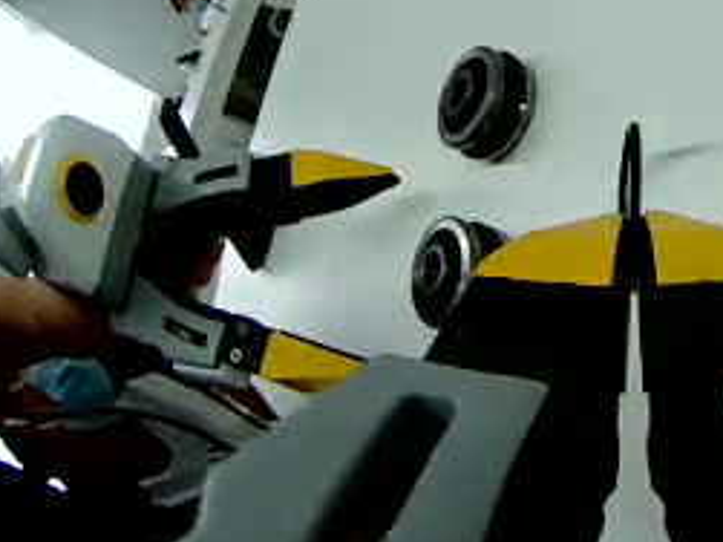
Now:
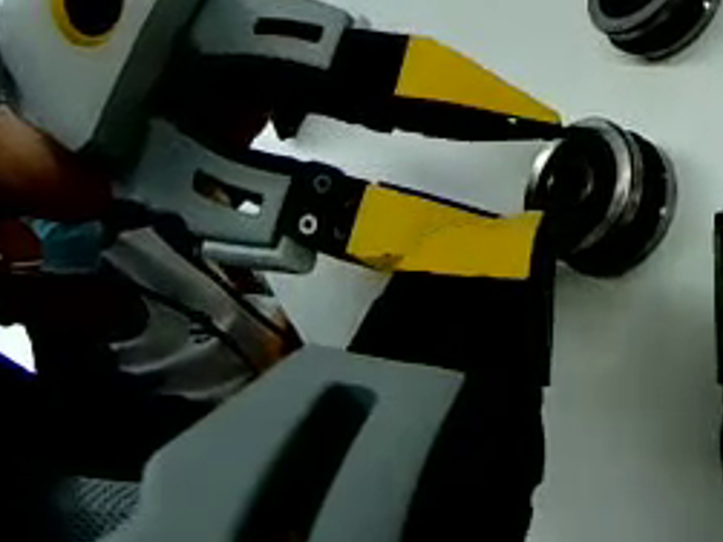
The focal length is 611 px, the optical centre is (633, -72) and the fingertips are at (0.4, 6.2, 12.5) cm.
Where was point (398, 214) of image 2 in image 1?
[292, 349]
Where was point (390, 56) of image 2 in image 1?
[283, 169]
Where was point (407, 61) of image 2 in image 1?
[294, 169]
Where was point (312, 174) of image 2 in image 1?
[237, 322]
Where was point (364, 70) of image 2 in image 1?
[269, 183]
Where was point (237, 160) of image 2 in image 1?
[190, 309]
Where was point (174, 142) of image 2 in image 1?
[149, 293]
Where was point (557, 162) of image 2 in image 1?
[424, 254]
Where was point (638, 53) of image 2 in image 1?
[478, 157]
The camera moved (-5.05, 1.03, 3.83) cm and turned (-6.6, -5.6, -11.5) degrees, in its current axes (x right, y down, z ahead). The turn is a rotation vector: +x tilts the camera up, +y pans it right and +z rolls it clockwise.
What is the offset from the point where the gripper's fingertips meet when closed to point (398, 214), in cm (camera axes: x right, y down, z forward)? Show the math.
Match in image 1: (292, 349)
Lens distortion: too large to triangulate
Estimated depth ≈ 13.2 cm
Right of the camera ≈ -5.8 cm
Down from the camera ≈ 7.1 cm
Offset = (right, down, depth) - fingertips = (-5.8, 7.1, 13.2) - (0.4, 6.2, 12.5) = (-6.2, 0.9, 0.7) cm
If I closed now, would that point be between the fingertips? no
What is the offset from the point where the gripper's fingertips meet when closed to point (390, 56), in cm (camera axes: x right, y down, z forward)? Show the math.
Match in image 1: (283, 169)
Lens distortion: too large to triangulate
Estimated depth ≈ 15.9 cm
Right of the camera ≈ -6.8 cm
Down from the camera ≈ 3.6 cm
Offset = (right, down, depth) - fingertips = (-6.8, 3.6, 15.9) - (0.4, 6.2, 12.5) = (-7.2, -2.6, 3.4) cm
If I closed now, would that point be between the fingertips? no
